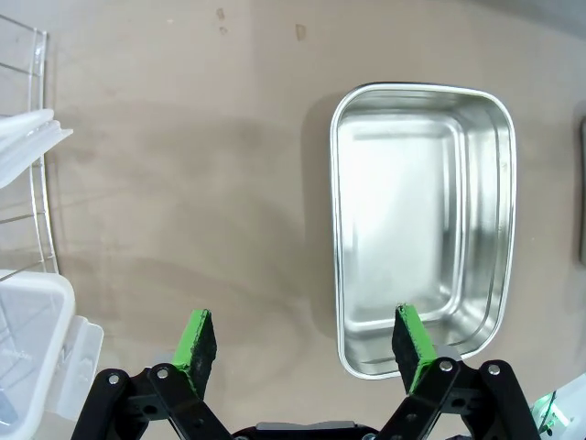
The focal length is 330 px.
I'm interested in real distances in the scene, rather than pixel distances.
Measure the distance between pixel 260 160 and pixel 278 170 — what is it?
0.014 m

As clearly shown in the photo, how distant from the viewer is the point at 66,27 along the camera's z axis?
18.7 cm

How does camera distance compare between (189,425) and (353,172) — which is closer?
(189,425)

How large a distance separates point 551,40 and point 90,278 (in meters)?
0.471

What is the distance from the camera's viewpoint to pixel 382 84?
0.555 ft

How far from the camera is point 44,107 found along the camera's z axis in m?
0.199

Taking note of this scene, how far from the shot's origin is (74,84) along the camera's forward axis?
0.198 metres

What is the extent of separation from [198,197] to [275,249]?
0.213 ft

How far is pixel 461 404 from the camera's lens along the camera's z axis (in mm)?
86

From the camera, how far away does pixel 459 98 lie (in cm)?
18.4

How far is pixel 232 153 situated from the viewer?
8.60 inches

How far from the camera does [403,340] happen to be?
0.388 feet

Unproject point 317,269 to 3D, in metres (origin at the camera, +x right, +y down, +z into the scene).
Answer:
(0.017, 0.035, 0.238)

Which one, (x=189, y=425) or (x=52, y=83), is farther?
(x=52, y=83)

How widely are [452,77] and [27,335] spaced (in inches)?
13.97

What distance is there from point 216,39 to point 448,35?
0.176 m

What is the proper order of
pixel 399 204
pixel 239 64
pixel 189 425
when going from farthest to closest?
pixel 399 204 > pixel 239 64 > pixel 189 425

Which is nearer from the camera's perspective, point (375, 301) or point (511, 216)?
point (511, 216)

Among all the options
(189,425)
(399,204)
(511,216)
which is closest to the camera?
(189,425)

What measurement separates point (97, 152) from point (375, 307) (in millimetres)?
241

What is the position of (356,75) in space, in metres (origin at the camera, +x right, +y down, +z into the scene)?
(0.044, -0.102, 0.214)

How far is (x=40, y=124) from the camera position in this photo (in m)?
0.150

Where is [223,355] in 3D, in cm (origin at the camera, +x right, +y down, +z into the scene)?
(-5.5, 10.6, 24.6)
